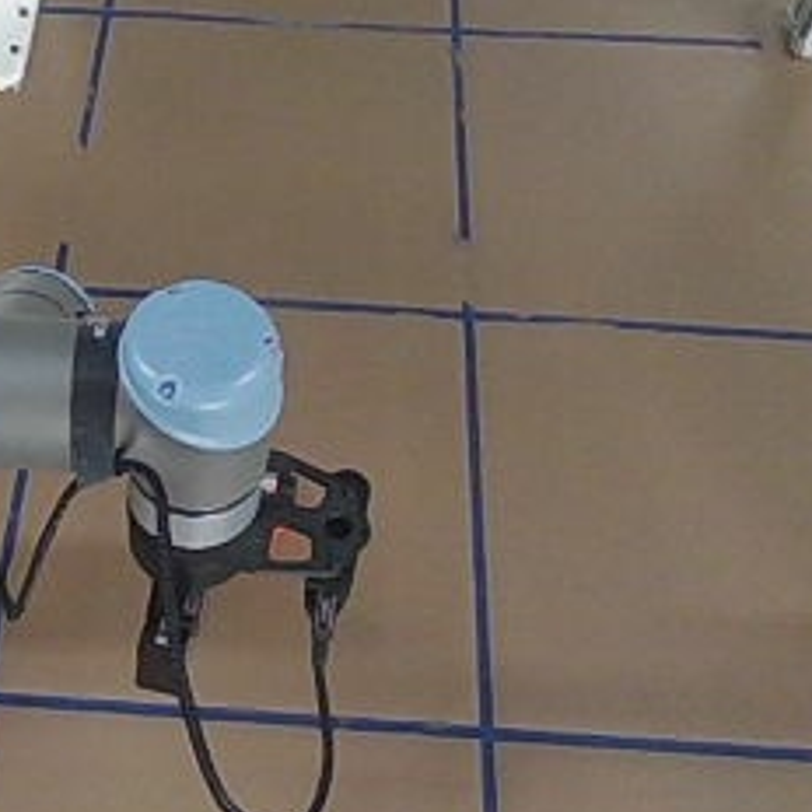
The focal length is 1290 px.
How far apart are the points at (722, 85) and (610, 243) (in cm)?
27.2
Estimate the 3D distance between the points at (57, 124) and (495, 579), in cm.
66.3
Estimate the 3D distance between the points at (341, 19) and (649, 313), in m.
0.496
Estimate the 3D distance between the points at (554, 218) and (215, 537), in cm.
74.5
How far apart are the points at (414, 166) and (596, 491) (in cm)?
40.2
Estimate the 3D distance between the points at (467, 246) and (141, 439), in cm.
75.2
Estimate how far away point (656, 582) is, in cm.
108.4
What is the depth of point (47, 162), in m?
1.350
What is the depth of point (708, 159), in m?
1.356
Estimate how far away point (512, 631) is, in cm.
105.7
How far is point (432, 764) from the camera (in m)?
0.995
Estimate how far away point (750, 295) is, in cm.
125.9
